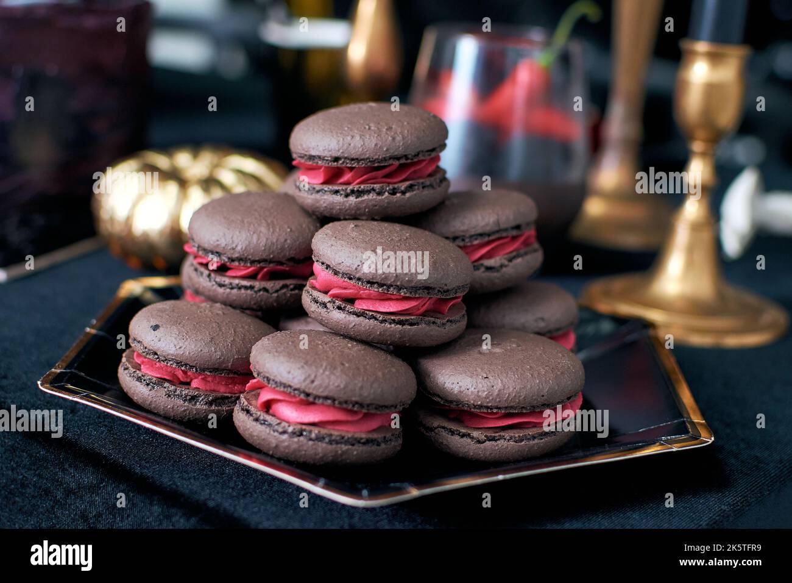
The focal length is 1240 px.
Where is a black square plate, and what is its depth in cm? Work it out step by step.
Pixel: (419, 467)
Endpoints: (39, 382), (709, 429)
Span in the image = √((709 - 39)² + (429 - 382)²) = 672 px
Actual span ≈ 19.6 cm
Distance from the camera = focal length × actual span / span in the image = 1240 × 19.6 / 672 = 36.2 cm
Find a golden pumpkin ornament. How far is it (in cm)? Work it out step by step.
Pixel: (169, 197)
Endpoints: (97, 230), (274, 160)
Span in the image = √((274 - 97)² + (230 - 160)²) = 190 px
Actual span ≈ 7.7 cm
Distance from the camera = focal length × actual span / span in the image = 1240 × 7.7 / 190 = 50.3 cm
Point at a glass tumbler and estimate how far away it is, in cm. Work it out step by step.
Pixel: (509, 114)
Endpoints: (444, 24), (577, 210)
Span in the image = √((577 - 444)² + (210 - 24)²) = 229 px
Actual span ≈ 8.9 cm
Distance from the camera = focal length × actual span / span in the image = 1240 × 8.9 / 229 = 48.2 cm
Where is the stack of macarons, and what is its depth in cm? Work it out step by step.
Pixel: (363, 306)
Endpoints: (147, 306), (575, 309)
Span in the image = √((575 - 147)² + (309 - 306)²) = 428 px
Actual span ≈ 12.4 cm
Distance from the camera = focal length × actual span / span in the image = 1240 × 12.4 / 428 = 35.9 cm
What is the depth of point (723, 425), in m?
0.398
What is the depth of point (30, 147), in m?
0.507
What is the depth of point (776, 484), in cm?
36.4
